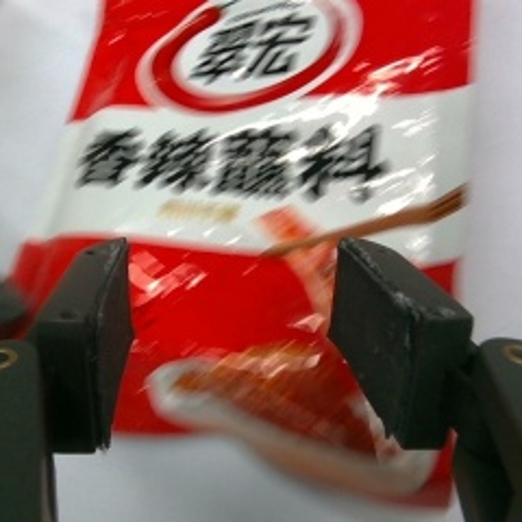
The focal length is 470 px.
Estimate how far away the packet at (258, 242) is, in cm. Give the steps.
Physical size: about 15.5 cm
Endpoints: (35, 230), (459, 254)
Size in pixels = sqrt((459 - 35)^2 + (254 - 230)^2) = 425 px
Depth = focal length * physical size / size in pixels = 470 * 15.5 / 425 = 17.1 cm
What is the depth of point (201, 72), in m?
0.196
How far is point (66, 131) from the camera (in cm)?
21.2
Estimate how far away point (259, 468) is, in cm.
14.0
